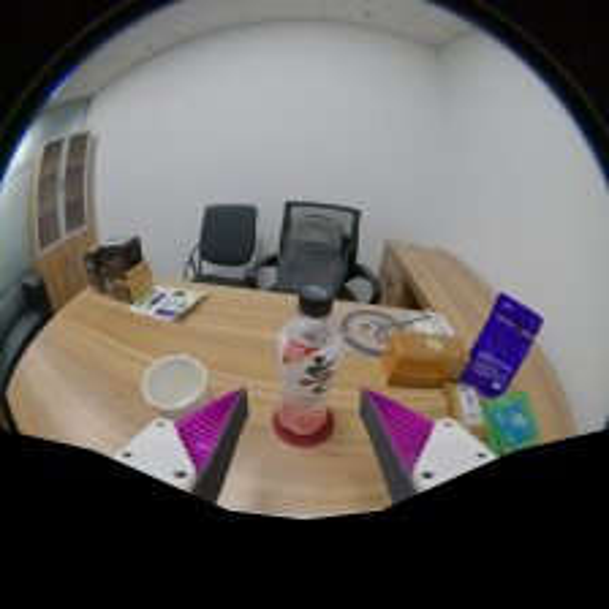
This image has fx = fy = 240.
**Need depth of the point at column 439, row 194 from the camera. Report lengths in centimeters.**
Depth: 136.2 cm.

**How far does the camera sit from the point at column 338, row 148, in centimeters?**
130.8 cm or so.

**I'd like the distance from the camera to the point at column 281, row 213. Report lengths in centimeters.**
I'd say 156.3 cm.

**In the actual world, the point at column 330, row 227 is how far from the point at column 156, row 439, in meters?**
Looks like 1.132 m.

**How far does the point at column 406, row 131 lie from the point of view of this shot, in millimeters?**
It's about 1180 mm away.

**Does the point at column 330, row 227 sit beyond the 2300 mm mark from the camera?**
No.

